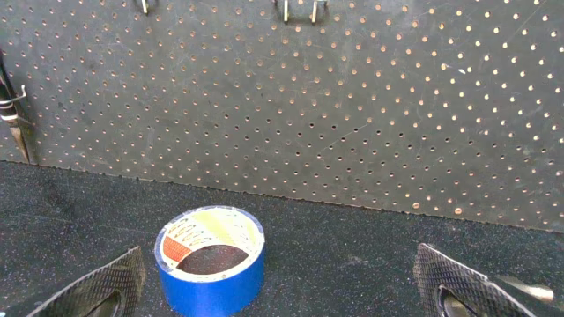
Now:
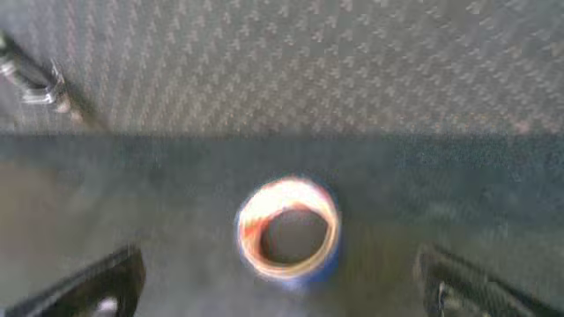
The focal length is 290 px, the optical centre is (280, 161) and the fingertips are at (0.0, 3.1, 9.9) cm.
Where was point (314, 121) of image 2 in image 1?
[253, 177]
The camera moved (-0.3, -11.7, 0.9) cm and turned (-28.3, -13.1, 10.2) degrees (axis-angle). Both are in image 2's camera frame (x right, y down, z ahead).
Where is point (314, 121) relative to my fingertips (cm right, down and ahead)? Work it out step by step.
Same point in image 1: (253, 177)
Lens distortion: small
Corrected for the turn = (253, 177) rotated by (28.3, 13.1, -10.2) degrees = (311, 24)
Disparity in y = 24 - 121 = -97 px
Pixels from centre = 24 - 161 = -137 px
Depth = (focal length * move down - pixels from centre * move ahead) / disparity = (290 * (-11.7) - (-137) * 0.9) / (-97) = (-3393 - (-123.3)) / (-97) = -3269.7 / (-97) = 33.7 cm
Right of the camera = (x - centre x) * depth / focal length = (314 - 280) * 33.7 / 290 = 4.0 cm
Down from the camera = (y - centre y) * depth / focal length = (121 - 161) * 33.7 / 290 = -4.6 cm
Offset = (right, down, depth) - fingertips = (4.0, -4.6, 33.7) - (0.0, 3.1, 9.9) = (4.0, -7.7, 23.8) cm
Between the fingers? no
